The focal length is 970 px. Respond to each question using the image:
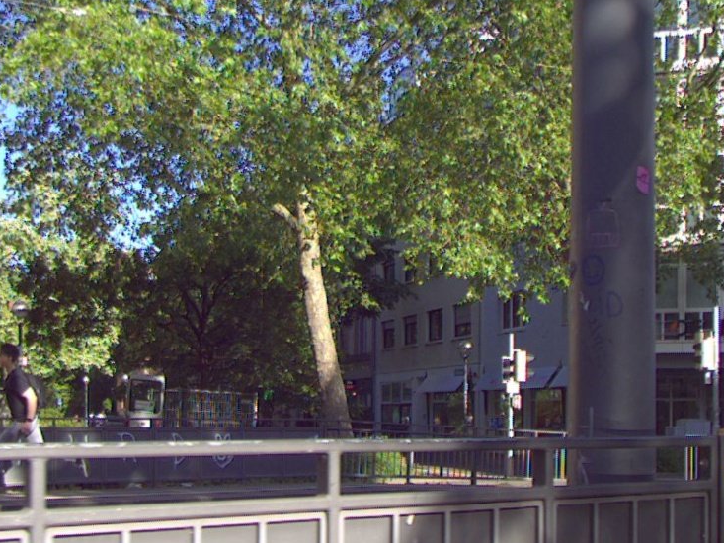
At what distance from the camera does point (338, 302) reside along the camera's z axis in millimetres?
47178

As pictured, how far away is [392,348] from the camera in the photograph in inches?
1980

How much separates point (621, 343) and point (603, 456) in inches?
13.4

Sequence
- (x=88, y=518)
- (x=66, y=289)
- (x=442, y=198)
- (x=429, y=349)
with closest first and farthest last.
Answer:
1. (x=88, y=518)
2. (x=442, y=198)
3. (x=66, y=289)
4. (x=429, y=349)

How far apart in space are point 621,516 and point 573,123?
1182 millimetres

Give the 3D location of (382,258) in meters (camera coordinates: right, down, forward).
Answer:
(1.05, -0.64, 53.04)

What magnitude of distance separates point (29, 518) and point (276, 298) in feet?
75.3

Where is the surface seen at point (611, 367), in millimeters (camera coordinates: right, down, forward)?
(767, 290, 3059)

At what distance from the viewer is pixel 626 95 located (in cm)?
322

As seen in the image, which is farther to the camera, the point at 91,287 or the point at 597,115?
the point at 91,287

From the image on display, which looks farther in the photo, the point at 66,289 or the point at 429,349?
the point at 429,349

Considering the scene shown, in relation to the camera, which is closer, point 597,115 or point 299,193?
point 597,115

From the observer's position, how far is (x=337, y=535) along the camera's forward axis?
9.70 metres

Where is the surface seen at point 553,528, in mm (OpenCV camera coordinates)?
(523, 680, 2661)

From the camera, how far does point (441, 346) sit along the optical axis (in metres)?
45.1

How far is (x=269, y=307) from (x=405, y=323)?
1731cm

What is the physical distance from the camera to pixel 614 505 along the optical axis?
2808mm

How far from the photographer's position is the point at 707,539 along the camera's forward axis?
9.80 ft

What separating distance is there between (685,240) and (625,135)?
2913cm

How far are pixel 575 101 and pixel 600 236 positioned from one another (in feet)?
1.33

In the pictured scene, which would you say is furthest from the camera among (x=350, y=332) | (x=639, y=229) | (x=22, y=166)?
(x=350, y=332)

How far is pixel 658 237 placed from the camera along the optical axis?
32485mm

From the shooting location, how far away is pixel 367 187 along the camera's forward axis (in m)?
22.3
